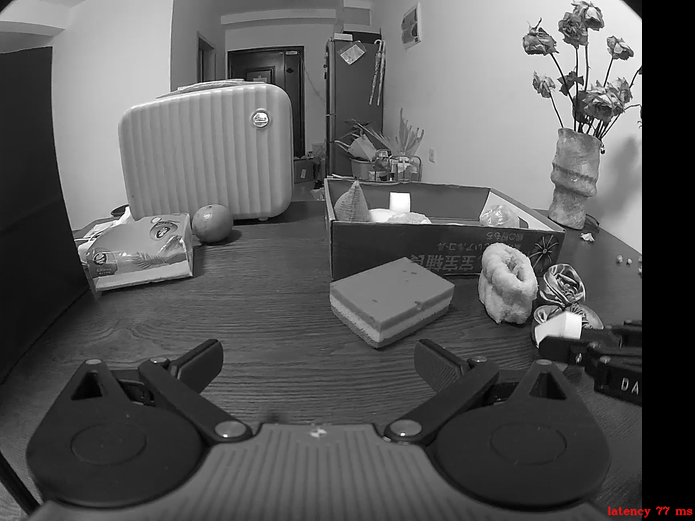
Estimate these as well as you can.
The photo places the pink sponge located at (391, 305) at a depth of 23.9 centimeters.
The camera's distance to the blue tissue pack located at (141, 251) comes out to 30.3 centimeters.
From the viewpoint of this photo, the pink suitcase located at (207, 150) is 42.7 centimeters away.
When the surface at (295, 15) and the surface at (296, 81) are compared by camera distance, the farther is the surface at (296, 81).
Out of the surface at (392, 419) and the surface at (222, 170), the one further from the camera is the surface at (222, 170).
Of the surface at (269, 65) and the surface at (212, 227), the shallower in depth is the surface at (212, 227).
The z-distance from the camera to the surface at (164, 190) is 44.5 centimeters.
